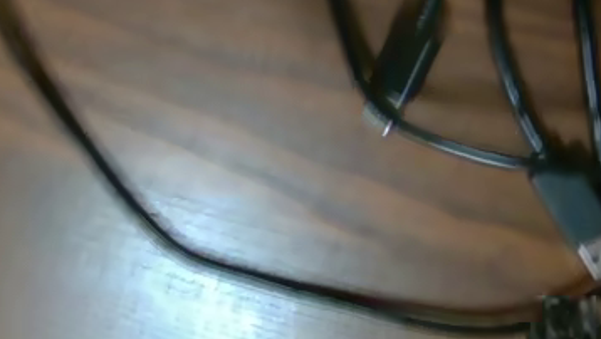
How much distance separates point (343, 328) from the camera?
0.677 feet

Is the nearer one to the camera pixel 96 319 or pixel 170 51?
pixel 170 51

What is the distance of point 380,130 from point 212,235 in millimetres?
72

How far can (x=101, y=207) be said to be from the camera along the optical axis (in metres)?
0.203

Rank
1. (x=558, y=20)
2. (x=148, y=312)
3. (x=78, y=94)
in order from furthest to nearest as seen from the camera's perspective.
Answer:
(x=148, y=312), (x=78, y=94), (x=558, y=20)

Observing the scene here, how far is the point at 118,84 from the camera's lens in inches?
7.44

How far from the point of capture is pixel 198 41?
0.597 feet

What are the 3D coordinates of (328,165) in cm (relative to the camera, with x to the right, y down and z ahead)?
(0.9, -0.2, 18.9)

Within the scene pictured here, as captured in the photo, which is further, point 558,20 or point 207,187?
point 207,187

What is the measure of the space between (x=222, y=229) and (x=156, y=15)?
7.9 cm

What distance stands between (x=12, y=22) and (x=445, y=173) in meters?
0.161

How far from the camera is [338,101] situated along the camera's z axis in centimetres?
18.3

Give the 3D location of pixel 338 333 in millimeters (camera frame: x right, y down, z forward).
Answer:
(14, 61, 207)

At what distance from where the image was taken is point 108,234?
0.206 meters

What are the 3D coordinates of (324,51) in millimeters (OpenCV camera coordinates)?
(7, -39, 179)

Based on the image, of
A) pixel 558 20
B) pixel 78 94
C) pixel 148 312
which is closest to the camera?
pixel 558 20

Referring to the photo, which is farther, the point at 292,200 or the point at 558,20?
the point at 292,200

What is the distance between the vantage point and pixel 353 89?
18.2 centimetres

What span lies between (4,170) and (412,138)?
0.154 metres

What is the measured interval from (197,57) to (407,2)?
0.070 meters

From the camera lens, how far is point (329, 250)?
198 mm

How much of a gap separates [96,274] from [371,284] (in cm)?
10.8

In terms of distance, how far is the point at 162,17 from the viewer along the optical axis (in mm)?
181
